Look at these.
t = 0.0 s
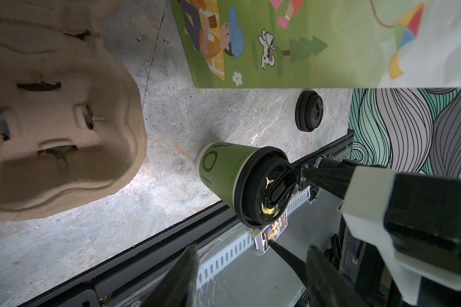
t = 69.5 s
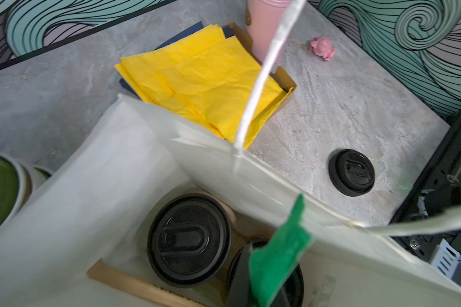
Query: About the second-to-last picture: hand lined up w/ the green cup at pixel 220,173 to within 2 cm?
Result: nope
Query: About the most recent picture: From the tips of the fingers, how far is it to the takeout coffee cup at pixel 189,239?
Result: 12.9 cm
